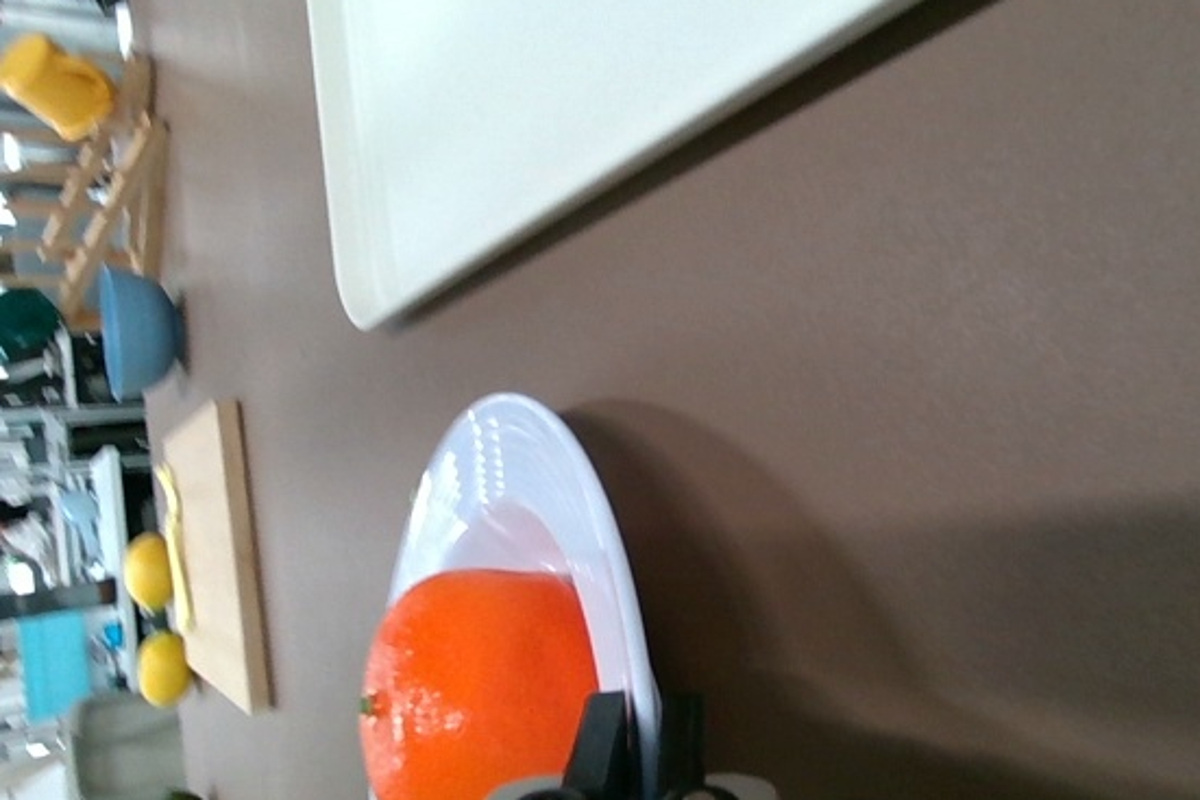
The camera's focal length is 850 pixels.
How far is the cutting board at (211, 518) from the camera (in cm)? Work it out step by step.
Actual span ~ 24.3 cm
Edges: (199, 410), (232, 700)
Apparent span = sqrt((232 - 199)**2 + (700 - 410)**2) = 292 px
Distance = focal length * actual span / apparent span = 850 * 24.3 / 292 = 70.7 cm
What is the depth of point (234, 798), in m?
0.819
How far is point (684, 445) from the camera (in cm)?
21.7
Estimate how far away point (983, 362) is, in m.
0.149
